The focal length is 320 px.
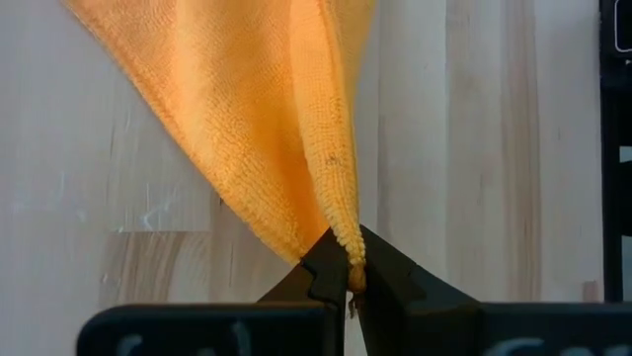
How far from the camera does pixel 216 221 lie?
148mm

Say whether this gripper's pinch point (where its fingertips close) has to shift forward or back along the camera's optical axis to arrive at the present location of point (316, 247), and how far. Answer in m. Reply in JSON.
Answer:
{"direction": "back", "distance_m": 0.025}

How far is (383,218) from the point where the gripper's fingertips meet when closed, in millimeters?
70

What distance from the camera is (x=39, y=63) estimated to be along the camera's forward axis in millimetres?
127

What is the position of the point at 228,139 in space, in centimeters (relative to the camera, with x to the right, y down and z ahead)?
(-3.9, -1.8, 13.9)

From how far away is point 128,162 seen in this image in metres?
0.14

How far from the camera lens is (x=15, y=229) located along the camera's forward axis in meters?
0.12

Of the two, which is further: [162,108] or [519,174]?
[519,174]

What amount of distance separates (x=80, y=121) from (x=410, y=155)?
6.28 inches

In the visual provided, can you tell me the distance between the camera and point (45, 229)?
12.7 centimetres

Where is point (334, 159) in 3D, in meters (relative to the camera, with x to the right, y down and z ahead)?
(0.005, -0.007, 0.107)

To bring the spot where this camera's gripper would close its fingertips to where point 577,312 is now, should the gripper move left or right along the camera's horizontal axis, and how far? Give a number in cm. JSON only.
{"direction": "right", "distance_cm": 1.8}

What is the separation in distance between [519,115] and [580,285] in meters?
0.13

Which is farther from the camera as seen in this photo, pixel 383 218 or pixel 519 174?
pixel 519 174

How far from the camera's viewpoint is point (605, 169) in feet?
0.77

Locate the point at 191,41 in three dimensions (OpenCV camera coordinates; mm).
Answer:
(-57, -63, 143)

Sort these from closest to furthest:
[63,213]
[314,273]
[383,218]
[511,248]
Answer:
[314,273], [63,213], [383,218], [511,248]

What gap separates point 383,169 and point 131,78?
0.13 m

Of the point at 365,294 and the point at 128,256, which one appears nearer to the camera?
the point at 365,294

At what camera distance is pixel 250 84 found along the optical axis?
0.15 metres

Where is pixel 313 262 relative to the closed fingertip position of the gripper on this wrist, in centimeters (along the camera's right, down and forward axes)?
(-1.1, 0.0, -3.5)

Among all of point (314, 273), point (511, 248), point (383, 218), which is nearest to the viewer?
point (314, 273)

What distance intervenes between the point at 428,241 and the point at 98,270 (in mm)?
164

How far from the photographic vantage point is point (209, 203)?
0.481ft

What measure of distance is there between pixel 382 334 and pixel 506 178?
0.18 m

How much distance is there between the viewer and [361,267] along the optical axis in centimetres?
8.2

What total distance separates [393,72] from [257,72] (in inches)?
3.06
